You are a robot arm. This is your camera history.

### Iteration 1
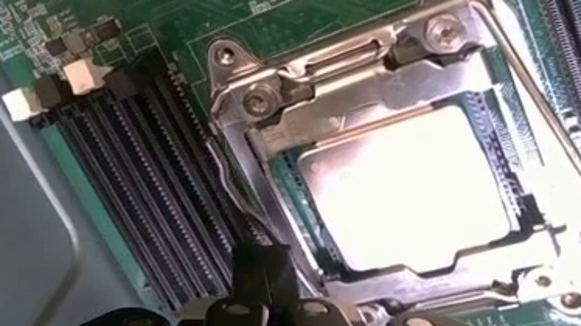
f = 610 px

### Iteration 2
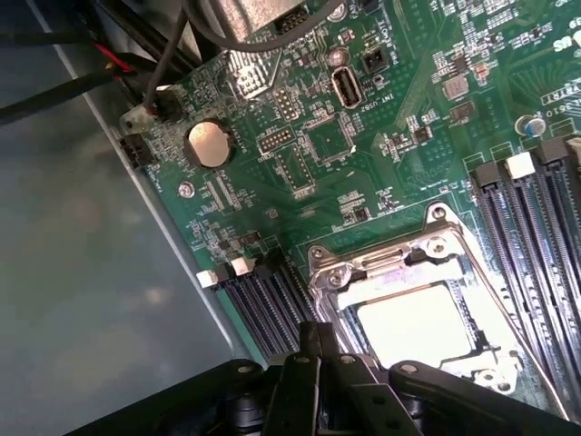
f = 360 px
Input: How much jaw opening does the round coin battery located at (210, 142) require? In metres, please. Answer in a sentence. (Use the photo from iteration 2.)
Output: The breadth of the round coin battery located at (210, 142) is about 0.021 m.
